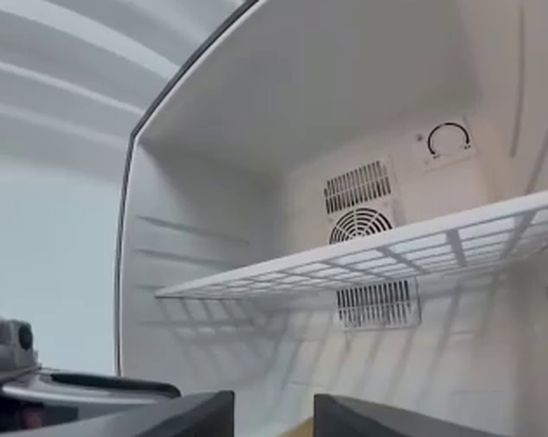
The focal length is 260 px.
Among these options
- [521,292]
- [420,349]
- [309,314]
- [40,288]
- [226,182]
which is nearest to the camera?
[521,292]

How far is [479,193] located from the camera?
9.09 inches

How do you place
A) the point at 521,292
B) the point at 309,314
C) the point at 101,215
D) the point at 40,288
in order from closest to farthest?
1. the point at 521,292
2. the point at 309,314
3. the point at 40,288
4. the point at 101,215

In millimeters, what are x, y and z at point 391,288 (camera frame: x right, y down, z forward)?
(131, 75, 269)

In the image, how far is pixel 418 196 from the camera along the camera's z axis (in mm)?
273

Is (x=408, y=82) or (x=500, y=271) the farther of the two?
(x=408, y=82)

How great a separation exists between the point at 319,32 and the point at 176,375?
1.224ft

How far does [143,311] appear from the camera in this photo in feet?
0.846

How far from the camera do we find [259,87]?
0.878 feet

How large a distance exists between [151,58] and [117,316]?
38.65 inches

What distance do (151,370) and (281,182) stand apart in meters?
0.318

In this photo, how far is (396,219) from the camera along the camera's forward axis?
28.4 centimetres

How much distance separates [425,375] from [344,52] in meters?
0.326

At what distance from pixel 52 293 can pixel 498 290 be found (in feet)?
2.942

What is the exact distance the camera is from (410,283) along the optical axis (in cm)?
25.7

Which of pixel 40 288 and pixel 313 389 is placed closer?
pixel 313 389

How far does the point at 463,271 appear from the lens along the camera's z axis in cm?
22.3

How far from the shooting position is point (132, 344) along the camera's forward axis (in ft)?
0.775

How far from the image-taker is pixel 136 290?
0.857 ft

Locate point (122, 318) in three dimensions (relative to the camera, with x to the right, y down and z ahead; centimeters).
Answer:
(-16.1, 9.9, 24.0)

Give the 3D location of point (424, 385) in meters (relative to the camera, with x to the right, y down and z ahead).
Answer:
(0.157, 0.166, 0.211)

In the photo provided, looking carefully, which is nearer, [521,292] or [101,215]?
[521,292]

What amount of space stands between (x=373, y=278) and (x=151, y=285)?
0.788 ft
